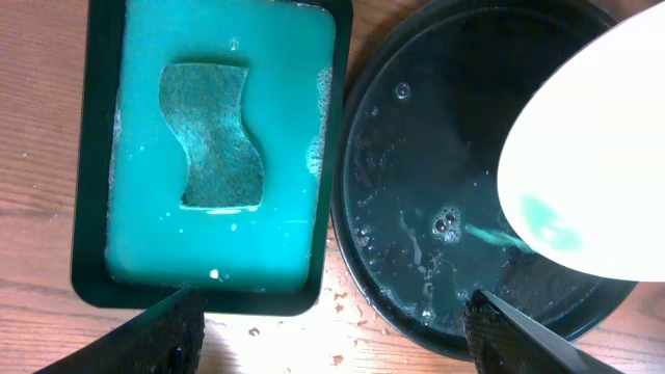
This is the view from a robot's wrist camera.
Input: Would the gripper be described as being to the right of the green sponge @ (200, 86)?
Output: yes
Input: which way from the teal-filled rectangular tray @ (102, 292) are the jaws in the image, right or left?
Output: right
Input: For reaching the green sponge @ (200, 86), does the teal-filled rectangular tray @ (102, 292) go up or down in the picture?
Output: up
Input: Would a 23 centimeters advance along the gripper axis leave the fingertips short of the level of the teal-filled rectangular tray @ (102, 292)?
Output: no
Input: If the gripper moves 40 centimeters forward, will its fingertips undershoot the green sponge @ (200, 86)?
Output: no
